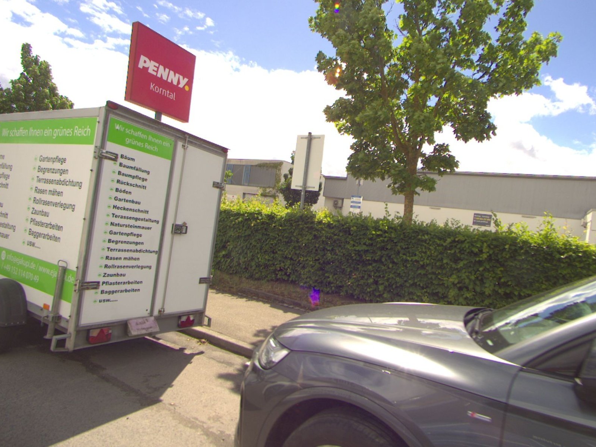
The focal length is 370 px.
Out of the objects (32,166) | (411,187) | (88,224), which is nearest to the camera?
(88,224)

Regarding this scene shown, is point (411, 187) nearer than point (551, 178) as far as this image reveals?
Yes

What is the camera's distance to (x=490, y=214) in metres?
36.9

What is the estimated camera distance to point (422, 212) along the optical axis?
133 feet

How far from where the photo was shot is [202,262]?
421 cm

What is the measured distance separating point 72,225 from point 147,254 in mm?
672

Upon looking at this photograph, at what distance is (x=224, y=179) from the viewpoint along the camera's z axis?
4.38 metres

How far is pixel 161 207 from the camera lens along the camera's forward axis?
3.72 meters

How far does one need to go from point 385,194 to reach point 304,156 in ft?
118

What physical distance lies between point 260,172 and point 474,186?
28.8 meters

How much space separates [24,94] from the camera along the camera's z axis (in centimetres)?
1857

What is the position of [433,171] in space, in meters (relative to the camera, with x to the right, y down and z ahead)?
(2.63, -0.97, 7.06)

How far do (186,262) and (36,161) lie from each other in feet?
5.56

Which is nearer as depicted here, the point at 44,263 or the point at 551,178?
the point at 44,263

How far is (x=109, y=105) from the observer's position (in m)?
3.13

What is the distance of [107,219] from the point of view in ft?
10.7

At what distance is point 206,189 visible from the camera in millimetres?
4187

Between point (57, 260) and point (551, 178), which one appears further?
point (551, 178)

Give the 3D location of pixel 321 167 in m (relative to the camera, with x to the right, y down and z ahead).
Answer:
(0.52, -1.18, 8.16)

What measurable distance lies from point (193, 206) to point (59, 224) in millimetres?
1240

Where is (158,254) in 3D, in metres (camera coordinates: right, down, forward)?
(-1.39, 0.30, 3.72)

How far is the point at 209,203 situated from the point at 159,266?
911 mm

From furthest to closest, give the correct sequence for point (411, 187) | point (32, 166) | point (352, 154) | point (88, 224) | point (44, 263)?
point (352, 154) → point (411, 187) → point (32, 166) → point (44, 263) → point (88, 224)
